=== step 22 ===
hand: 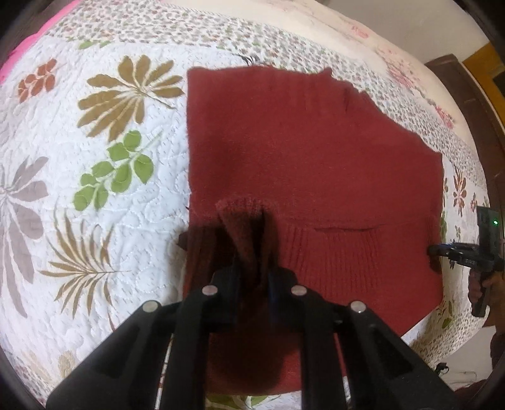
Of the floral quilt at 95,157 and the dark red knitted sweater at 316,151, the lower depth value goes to the floral quilt.
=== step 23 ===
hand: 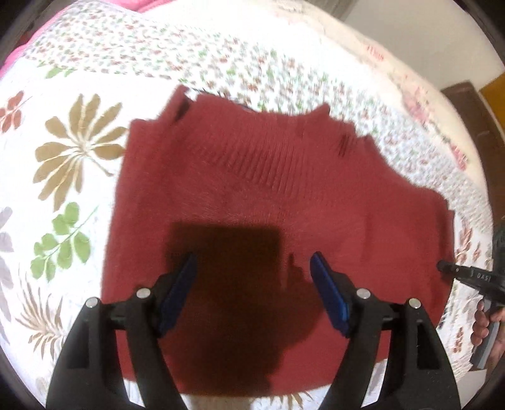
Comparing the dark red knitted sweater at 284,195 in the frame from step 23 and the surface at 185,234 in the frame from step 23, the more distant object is the dark red knitted sweater at 284,195 in the frame from step 23.
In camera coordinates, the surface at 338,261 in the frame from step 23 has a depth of 18.0cm.
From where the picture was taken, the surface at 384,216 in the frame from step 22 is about 20.6cm away.
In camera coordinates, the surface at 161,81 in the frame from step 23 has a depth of 16.9cm.
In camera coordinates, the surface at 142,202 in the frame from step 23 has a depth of 13.3cm.
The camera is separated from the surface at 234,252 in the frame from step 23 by 15.1cm.
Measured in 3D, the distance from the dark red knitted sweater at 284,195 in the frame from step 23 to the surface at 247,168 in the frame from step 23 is 4.3cm.
